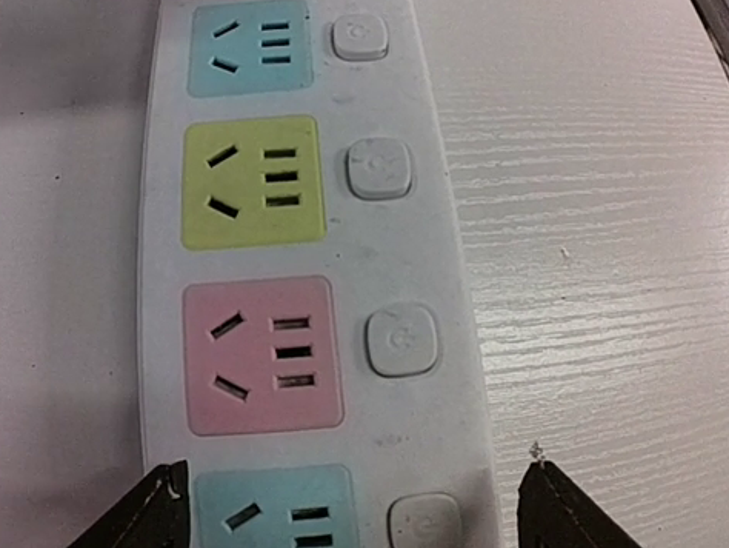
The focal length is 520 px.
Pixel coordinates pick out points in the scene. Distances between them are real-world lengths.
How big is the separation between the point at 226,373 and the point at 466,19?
0.498ft

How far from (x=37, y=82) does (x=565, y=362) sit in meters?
0.20

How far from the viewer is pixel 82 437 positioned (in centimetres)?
12.9

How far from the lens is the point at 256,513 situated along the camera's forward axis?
0.10m

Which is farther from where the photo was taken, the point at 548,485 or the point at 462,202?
the point at 462,202

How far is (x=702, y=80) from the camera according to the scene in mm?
185

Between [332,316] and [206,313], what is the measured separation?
0.03 meters

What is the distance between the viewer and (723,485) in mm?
141

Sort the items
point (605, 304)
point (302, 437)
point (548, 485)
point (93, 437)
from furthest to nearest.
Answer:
point (605, 304) → point (93, 437) → point (302, 437) → point (548, 485)

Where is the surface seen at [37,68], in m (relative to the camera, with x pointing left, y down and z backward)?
(0.122, -0.074, -0.158)

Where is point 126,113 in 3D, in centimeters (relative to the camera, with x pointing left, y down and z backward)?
(7.9, -5.2, -15.6)

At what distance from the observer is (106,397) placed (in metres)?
0.13

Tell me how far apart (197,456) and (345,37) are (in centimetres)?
11.3

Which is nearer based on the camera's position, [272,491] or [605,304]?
[272,491]

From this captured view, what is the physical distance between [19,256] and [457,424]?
0.448ft

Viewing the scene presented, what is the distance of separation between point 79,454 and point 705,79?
0.896 feet

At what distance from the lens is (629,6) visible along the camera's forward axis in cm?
19.2

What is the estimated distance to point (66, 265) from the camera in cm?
14.1

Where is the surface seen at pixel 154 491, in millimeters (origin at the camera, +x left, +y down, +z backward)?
(36, 39, -82)

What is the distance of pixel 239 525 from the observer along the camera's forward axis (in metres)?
0.10

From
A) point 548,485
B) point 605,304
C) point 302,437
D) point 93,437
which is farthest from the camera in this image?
point 605,304

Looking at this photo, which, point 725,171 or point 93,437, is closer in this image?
point 93,437

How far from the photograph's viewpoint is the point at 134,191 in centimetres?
14.9
